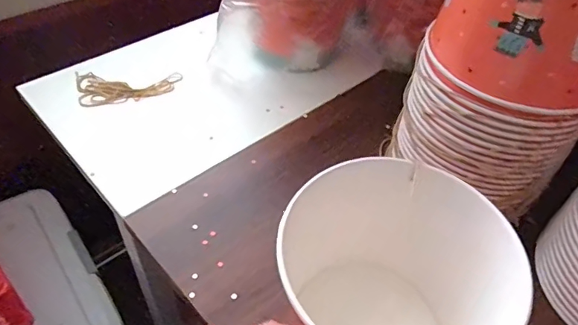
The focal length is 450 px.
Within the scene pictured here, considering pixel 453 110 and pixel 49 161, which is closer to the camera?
pixel 453 110

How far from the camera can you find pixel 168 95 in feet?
2.055

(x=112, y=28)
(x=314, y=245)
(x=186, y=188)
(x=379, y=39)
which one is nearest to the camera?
(x=314, y=245)

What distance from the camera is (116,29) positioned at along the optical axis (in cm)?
100.4

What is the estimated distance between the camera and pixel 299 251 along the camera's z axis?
1.256ft

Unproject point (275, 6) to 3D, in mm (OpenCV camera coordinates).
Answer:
(-16, -192, 560)

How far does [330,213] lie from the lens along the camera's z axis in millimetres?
372

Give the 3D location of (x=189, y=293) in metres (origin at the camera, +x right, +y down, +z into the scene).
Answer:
(-0.090, 0.119, 0.413)

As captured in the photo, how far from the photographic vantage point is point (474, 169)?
418mm

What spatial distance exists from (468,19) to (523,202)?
0.658ft

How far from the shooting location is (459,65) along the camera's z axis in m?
0.385

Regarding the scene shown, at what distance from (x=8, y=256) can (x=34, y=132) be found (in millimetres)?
261

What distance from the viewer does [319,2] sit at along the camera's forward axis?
57.1 centimetres

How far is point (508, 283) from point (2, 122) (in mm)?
941

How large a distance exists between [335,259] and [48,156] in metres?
0.840

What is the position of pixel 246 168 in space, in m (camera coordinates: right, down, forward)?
(-0.049, 0.007, 0.529)

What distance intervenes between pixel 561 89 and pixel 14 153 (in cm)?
98.8

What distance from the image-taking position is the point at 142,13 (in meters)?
1.018

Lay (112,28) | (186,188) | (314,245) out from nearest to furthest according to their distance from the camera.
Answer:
(314,245) → (186,188) → (112,28)

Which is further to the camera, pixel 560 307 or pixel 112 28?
pixel 112 28

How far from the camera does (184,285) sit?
416 millimetres

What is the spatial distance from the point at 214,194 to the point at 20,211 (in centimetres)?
70.2

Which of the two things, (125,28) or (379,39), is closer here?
(379,39)
